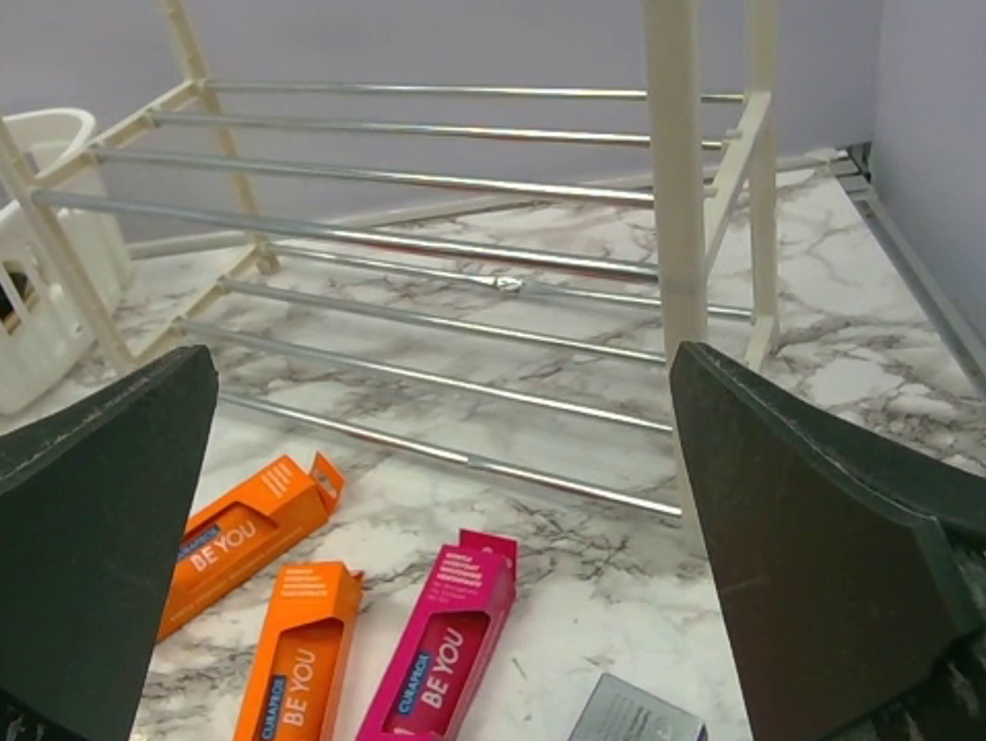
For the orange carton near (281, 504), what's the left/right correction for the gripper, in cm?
Roughly 10.8 centimeters to the left.
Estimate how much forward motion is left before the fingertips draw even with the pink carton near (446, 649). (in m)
0.028 meters.
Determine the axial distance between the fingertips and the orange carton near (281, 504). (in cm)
That'd be 12.0 centimeters.
